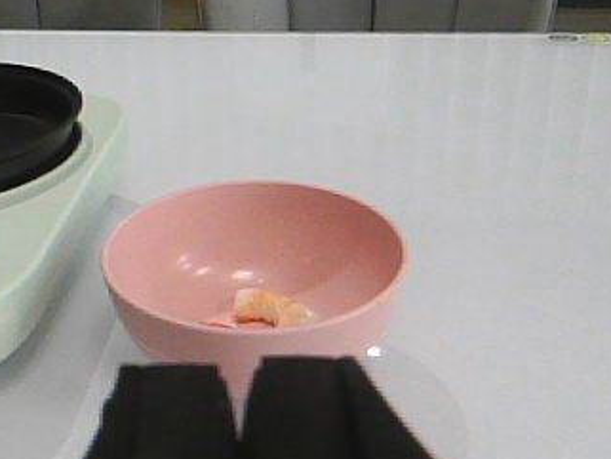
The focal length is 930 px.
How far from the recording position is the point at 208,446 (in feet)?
0.310

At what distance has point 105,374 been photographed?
0.418 metres

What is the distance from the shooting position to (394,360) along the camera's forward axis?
17.16 inches

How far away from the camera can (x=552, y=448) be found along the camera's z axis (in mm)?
389

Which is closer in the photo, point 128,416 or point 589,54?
point 128,416

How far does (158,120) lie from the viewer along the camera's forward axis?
694 millimetres

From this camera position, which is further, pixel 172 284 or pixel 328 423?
pixel 172 284

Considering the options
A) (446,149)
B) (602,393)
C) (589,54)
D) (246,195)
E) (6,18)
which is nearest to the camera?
(602,393)

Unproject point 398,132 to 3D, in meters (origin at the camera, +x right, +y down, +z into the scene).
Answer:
(0.067, -0.070, 0.681)

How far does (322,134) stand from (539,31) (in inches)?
24.37

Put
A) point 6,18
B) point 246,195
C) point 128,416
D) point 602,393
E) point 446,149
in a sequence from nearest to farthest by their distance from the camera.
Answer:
1. point 128,416
2. point 602,393
3. point 246,195
4. point 446,149
5. point 6,18

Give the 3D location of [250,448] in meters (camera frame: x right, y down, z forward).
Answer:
(-0.006, 0.023, 0.099)

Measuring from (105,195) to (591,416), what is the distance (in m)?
0.262

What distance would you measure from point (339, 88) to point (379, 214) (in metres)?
0.342

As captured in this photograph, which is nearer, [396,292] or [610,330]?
[396,292]

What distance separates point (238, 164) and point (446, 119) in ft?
0.563

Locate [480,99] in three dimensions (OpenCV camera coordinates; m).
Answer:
(0.134, -0.100, 0.736)

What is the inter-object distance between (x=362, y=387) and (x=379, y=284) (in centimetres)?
31.2

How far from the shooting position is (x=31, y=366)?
42.2 centimetres

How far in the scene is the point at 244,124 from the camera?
68.8 cm

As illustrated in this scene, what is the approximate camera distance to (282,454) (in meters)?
0.096

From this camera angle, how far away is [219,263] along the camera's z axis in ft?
1.489

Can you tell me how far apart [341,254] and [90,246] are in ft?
0.503
